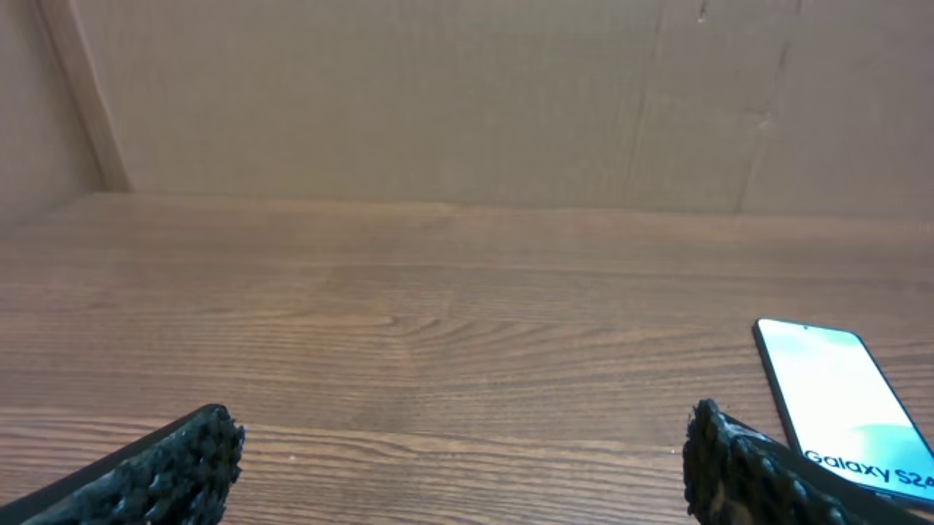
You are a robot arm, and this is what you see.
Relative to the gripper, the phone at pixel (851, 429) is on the right.
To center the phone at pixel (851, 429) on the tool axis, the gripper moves 0.24 m to the right and 0.15 m down.
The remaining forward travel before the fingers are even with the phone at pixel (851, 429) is 0.15 m.
